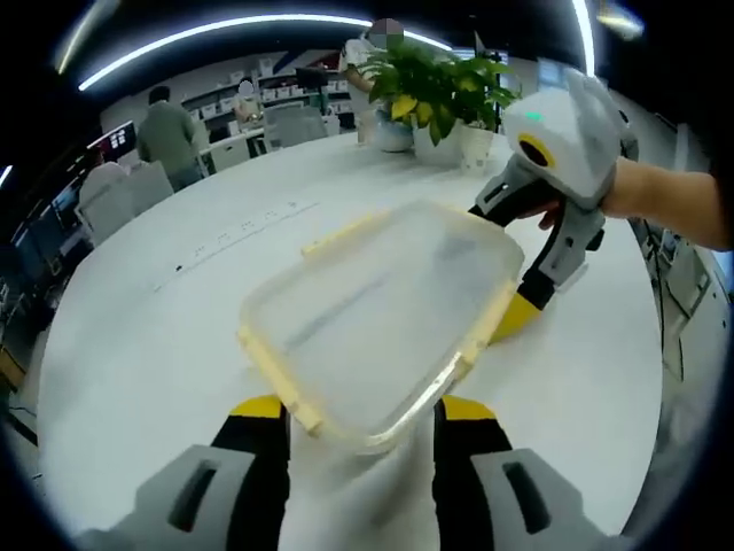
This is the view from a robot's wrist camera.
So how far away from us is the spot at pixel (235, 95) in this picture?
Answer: roughly 123.9 inches
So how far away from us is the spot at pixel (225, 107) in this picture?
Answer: roughly 124.8 inches
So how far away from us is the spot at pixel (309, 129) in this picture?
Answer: roughly 83.2 inches
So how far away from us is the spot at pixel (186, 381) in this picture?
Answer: roughly 6.1 inches
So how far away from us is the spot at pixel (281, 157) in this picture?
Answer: roughly 27.5 inches
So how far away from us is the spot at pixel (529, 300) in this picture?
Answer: roughly 5.6 inches
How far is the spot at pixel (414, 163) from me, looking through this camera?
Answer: roughly 21.0 inches
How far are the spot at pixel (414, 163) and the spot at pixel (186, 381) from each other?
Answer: roughly 23.6 inches
